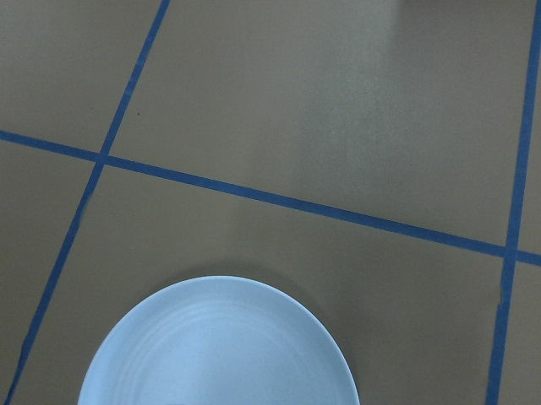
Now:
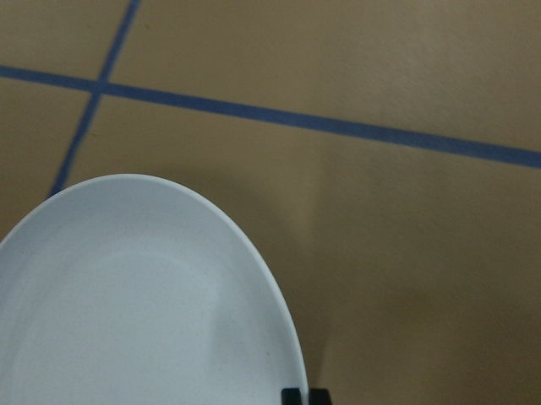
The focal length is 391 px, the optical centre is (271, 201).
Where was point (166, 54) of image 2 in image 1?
[152, 136]
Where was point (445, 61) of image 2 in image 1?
[343, 156]
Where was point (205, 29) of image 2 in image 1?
[181, 119]
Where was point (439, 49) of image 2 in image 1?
[339, 147]
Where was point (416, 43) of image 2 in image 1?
[325, 141]
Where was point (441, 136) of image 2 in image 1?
[337, 208]
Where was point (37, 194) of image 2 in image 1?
[57, 239]
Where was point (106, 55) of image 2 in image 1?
[105, 134]
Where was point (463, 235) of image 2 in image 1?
[346, 274]
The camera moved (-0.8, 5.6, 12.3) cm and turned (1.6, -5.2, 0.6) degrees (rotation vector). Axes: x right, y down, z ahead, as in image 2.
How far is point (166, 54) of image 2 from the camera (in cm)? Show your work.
In image 1: (152, 136)
Lens distortion: small
Without the rotation = (152, 136) rotated by (-1.6, 5.2, -0.6) degrees = (190, 150)
Disparity in y = 150 − 54 = 96 px
Pixels from centre = 150 − 201 = -51 px
Depth = (focal length × move down − pixels from centre × move ahead) / disparity = (391 × 5.6 − (-51) × 12.3) / 96 = (2189.6 − (-627.3)) / 96 = 2816.9 / 96 = 29.3 cm
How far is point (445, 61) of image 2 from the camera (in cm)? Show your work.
In image 1: (343, 156)
Lens distortion: small
Without the rotation = (343, 156) rotated by (-1.6, 5.2, -0.6) degrees = (380, 165)
Disparity in y = 165 − 61 = 104 px
Pixels from centre = 165 − 201 = -36 px
Depth = (focal length × move down − pixels from centre × move ahead) / disparity = (391 × 5.6 − (-36) × 12.3) / 104 = (2189.6 − (-442.8)) / 104 = 2632.4 / 104 = 25.3 cm
